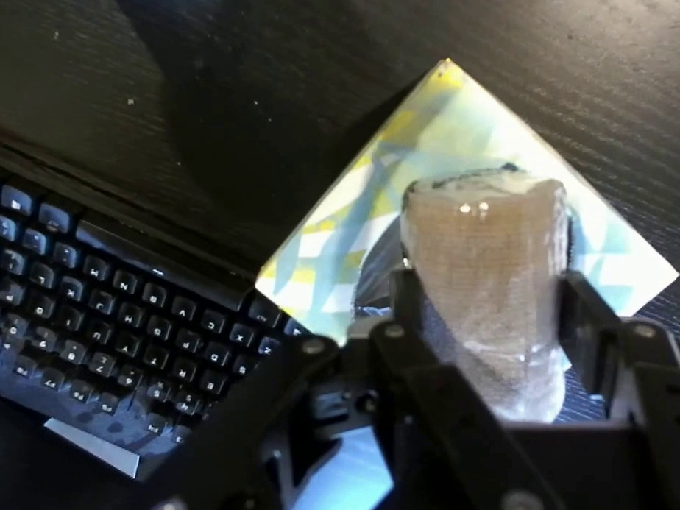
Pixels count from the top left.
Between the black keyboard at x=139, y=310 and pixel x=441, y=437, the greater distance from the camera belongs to the black keyboard at x=139, y=310.
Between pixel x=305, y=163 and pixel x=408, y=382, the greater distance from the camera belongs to pixel x=305, y=163.
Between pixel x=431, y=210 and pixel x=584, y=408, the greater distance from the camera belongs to pixel x=584, y=408.
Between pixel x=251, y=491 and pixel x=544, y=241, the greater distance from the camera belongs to pixel x=544, y=241.
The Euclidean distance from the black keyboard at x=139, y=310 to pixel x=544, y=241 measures 10 in.
